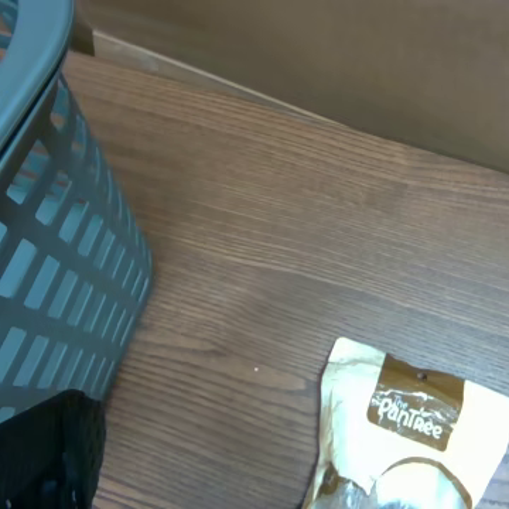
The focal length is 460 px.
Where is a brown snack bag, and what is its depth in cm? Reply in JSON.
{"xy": [416, 424], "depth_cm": 35.6}
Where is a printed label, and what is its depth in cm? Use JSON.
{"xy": [419, 395], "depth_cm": 36.4}
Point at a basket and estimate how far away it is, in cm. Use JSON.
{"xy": [7, 253], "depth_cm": 18.7}
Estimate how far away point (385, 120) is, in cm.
48.6
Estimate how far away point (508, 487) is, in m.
0.362
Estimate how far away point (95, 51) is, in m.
0.588
